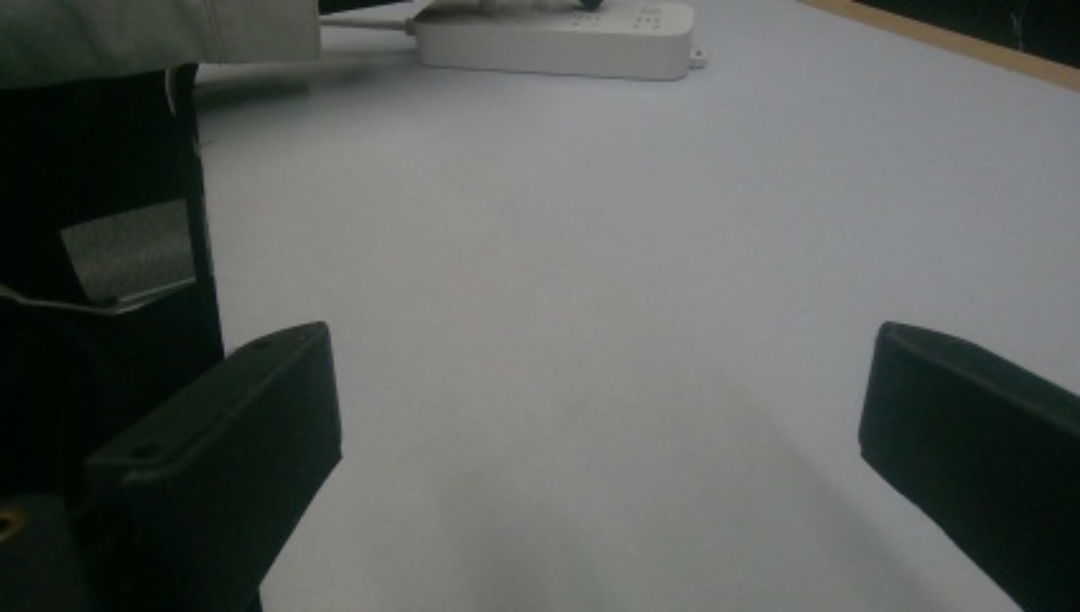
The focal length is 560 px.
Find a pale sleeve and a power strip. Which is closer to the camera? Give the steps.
Pale sleeve: pixel (154, 31), depth ≈ 31.3 cm
Power strip: pixel (561, 36), depth ≈ 37.5 cm
Depths: 31.3 < 37.5
Answer: pale sleeve
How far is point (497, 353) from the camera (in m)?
0.209
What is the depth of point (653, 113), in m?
0.346
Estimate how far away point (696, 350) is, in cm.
20.7
